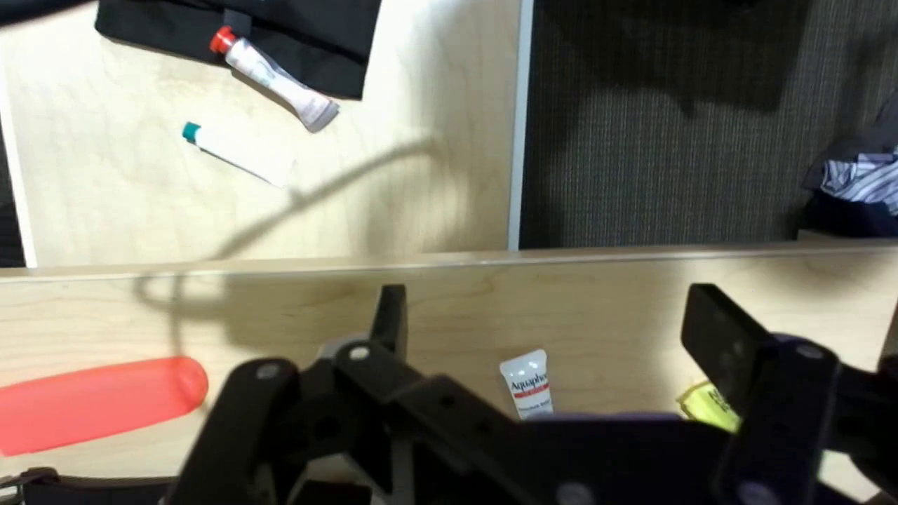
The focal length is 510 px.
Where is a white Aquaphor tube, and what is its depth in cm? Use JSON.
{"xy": [525, 372], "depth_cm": 31.8}
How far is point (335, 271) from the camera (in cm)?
29.7
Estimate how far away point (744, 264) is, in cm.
31.0
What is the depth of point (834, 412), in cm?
9.7
